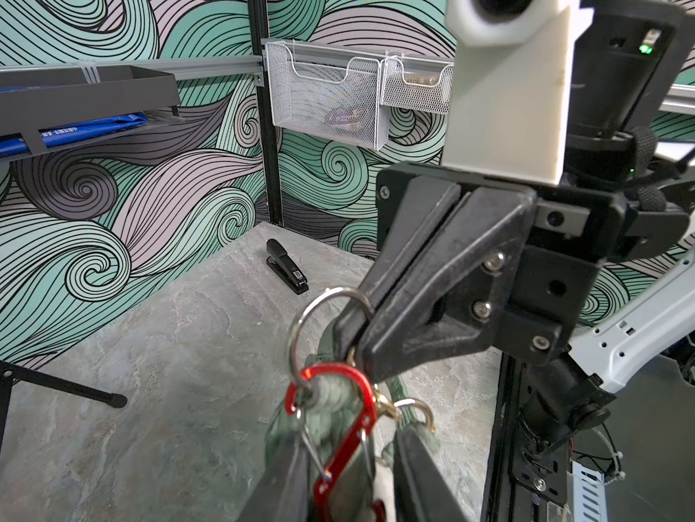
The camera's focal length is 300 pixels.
For the jaws to point directly at the red carabiner at pixel (366, 419), the camera frame direction is up.
